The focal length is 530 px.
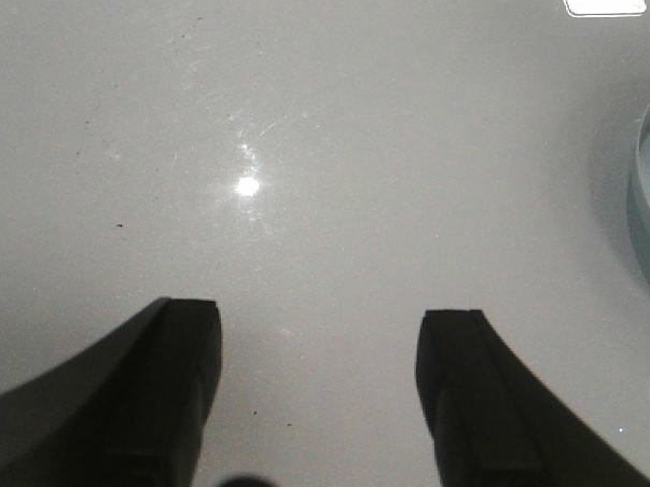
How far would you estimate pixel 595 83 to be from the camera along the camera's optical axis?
32.5 cm

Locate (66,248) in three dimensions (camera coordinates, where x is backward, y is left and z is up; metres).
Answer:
(-0.271, 0.131, -0.002)

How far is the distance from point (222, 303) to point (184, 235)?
0.04 m

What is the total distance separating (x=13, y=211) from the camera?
0.28 metres

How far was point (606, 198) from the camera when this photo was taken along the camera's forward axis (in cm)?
29.1

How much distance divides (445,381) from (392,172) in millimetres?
214

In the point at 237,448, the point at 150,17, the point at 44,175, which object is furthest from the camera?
the point at 150,17

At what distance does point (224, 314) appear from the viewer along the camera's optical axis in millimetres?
259

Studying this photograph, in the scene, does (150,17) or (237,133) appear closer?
(237,133)

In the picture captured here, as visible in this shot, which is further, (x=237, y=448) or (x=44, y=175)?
(x=44, y=175)

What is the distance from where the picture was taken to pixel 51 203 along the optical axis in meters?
0.28

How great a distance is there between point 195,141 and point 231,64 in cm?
6.1

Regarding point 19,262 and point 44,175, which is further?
point 44,175

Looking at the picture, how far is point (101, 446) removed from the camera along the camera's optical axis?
75 mm

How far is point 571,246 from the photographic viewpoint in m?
0.28

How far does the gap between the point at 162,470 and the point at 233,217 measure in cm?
21.2

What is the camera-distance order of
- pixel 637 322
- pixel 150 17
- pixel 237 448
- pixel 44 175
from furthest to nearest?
pixel 150 17, pixel 44 175, pixel 637 322, pixel 237 448

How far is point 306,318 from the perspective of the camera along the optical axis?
259 mm

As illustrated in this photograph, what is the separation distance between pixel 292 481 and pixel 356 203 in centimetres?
13.8

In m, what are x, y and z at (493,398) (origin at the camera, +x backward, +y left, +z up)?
(-0.085, -0.027, -0.024)

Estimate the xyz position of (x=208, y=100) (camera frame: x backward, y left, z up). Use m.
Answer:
(-0.313, 0.069, 0.085)

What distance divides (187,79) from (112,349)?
26.2cm

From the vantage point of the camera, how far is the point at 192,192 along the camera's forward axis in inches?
11.27
